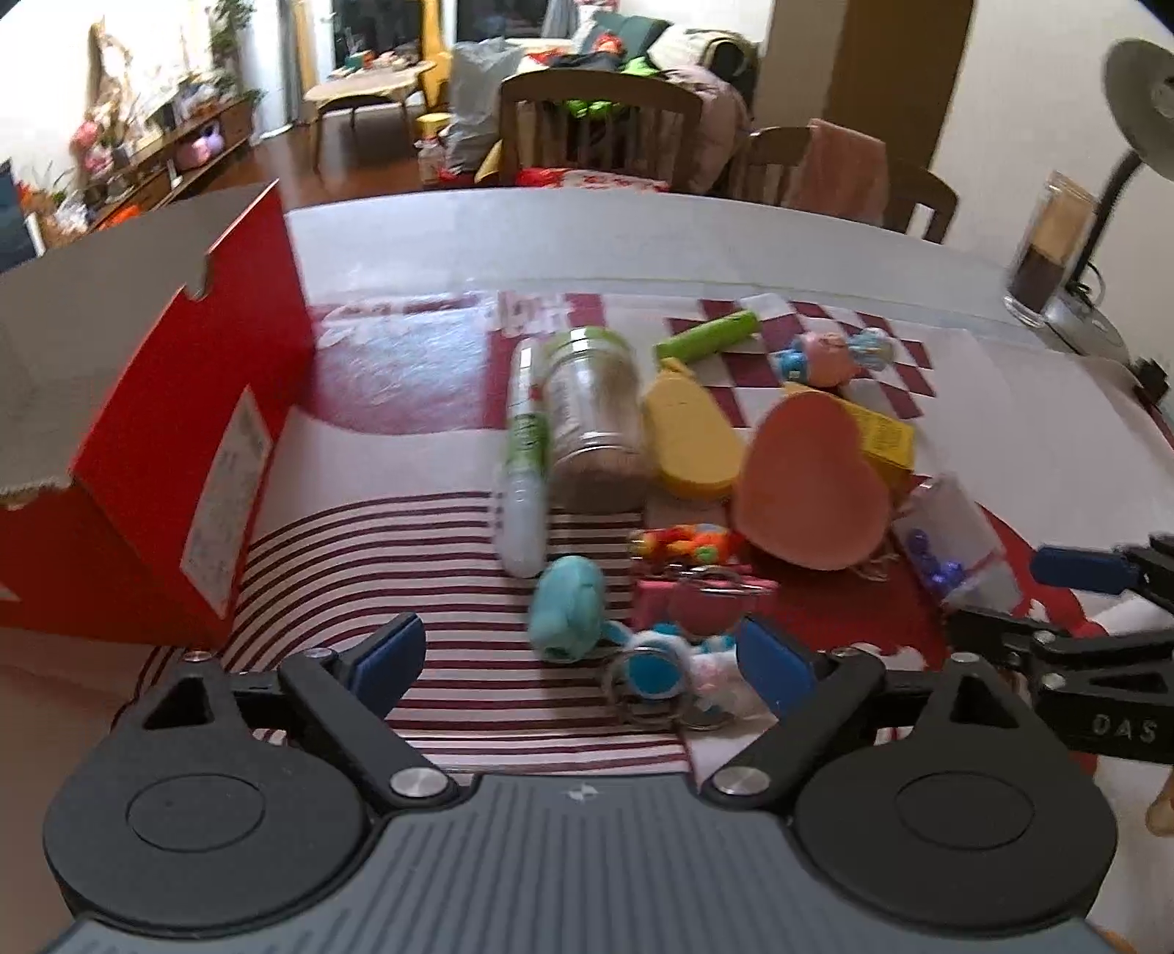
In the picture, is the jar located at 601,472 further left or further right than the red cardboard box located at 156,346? right
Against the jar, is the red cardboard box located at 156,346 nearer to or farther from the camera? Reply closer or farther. closer
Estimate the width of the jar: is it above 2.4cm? yes
